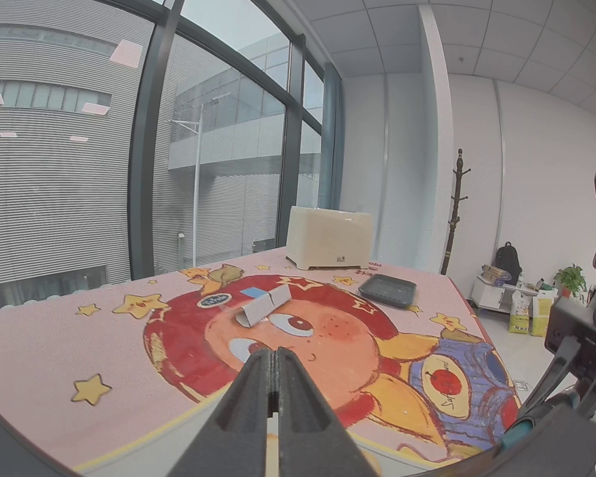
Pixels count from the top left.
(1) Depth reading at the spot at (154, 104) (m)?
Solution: 0.760
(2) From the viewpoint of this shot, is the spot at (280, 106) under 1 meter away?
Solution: no
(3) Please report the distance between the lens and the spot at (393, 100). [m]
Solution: 2.411
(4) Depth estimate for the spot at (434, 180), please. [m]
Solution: 1.800
